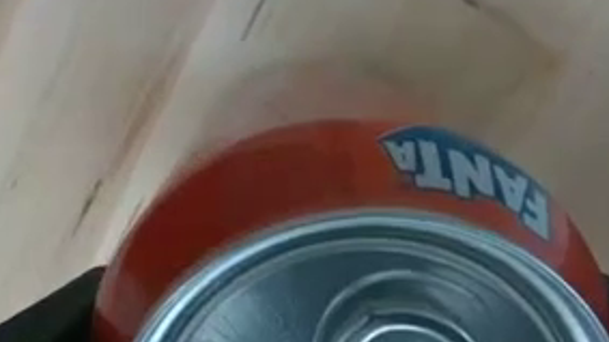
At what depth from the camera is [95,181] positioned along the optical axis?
0.19m

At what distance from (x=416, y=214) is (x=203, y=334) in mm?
25

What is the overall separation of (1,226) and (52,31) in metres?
0.06

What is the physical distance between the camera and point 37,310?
86mm

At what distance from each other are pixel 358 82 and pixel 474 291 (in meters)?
0.12

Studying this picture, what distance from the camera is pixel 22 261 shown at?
191mm

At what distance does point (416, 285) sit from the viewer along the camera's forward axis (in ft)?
0.23

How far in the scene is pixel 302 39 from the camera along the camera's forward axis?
180 millimetres

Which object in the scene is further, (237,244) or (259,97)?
(259,97)

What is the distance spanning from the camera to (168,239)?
7.7 centimetres

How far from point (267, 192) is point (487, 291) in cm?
2.5

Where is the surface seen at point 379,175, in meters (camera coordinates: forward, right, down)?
(0.073, 0.008, 0.000)

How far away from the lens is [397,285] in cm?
7.1

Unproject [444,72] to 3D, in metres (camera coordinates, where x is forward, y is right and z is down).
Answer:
(0.183, 0.036, -0.026)

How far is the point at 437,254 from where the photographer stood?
0.230ft

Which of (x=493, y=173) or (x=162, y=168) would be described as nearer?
(x=493, y=173)

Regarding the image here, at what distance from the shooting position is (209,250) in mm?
72

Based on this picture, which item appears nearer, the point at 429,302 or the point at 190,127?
the point at 429,302

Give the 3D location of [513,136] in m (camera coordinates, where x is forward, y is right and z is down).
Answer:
(0.187, 0.055, -0.009)

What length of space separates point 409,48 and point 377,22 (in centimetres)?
1.1

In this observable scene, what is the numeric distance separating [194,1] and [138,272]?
0.11 metres
